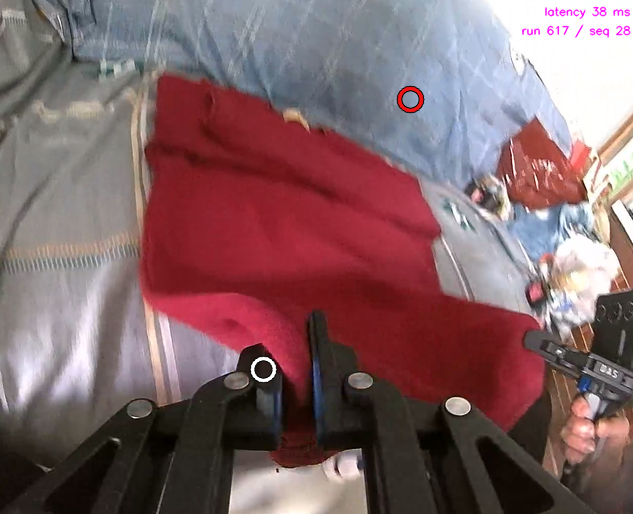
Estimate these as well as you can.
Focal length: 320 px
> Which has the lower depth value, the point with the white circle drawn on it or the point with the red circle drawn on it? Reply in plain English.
The closer one is the point with the white circle drawn on it.
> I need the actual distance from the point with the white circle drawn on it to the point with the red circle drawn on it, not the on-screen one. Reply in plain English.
Just about 24.4 inches.
